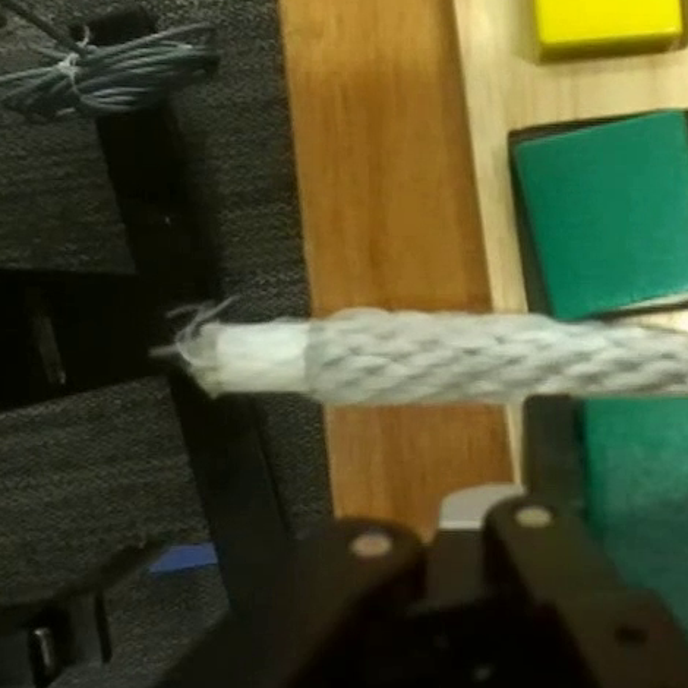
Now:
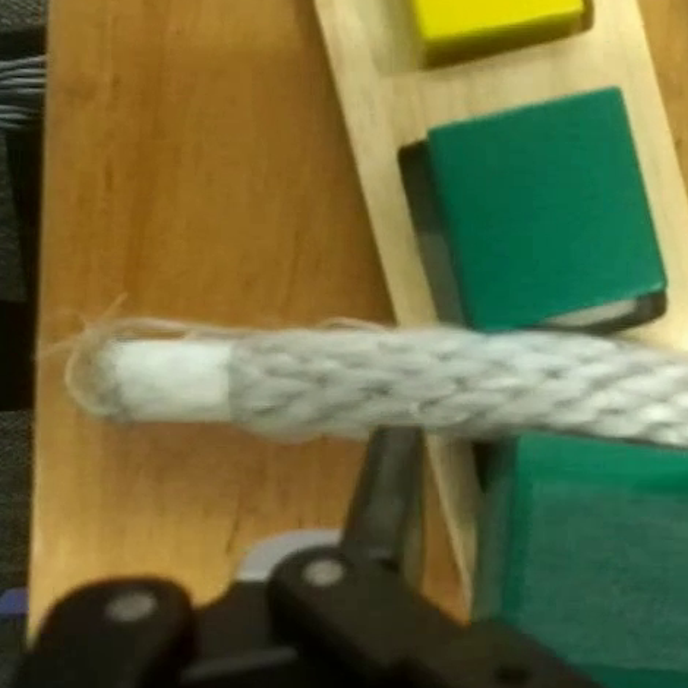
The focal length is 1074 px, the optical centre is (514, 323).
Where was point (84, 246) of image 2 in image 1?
[335, 164]
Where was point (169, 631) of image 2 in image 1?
on the gripper
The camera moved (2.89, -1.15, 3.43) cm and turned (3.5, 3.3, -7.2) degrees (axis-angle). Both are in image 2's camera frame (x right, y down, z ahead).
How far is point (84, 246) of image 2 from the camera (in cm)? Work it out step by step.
Match in image 1: (335, 164)
Lens distortion: small
Without the rotation = (335, 164) rotated by (-3.5, -3.3, 7.2) degrees = (290, 204)
Parallax in x = 290 - 84 = 206 px
Pixels from centre = 290 - 514 = -224 px
Depth = (focal length * move right - pixels from centre * move ahead) / parallax = (1074 * 2.89 - (-224) * 3.43) / 206 = (3103.86 - (-768.32)) / 206 = 3872.18 / 206 = 18.8 cm
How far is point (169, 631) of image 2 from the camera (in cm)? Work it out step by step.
Match in image 1: it moves with the camera, so can't triangulate
Depth by eye ~ 10.3 cm
